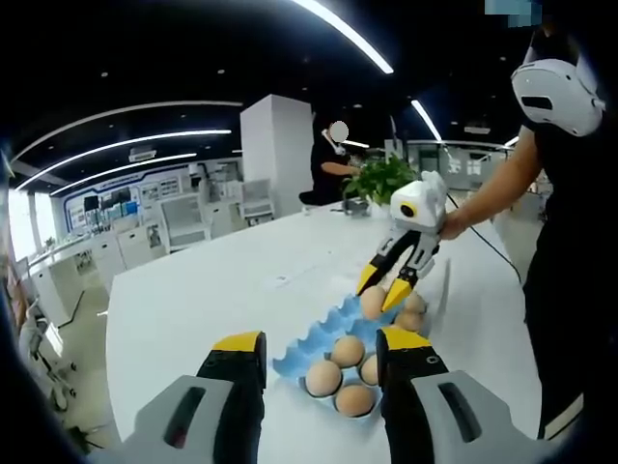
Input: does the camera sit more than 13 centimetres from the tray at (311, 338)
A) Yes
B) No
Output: A) Yes
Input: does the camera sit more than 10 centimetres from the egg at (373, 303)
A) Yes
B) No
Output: A) Yes
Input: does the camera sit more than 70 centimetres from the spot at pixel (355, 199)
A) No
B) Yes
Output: B) Yes
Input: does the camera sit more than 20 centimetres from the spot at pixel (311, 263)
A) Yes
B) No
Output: A) Yes
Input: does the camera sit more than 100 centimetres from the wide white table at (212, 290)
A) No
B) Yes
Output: A) No
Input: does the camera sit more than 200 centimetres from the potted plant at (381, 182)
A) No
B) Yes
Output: A) No
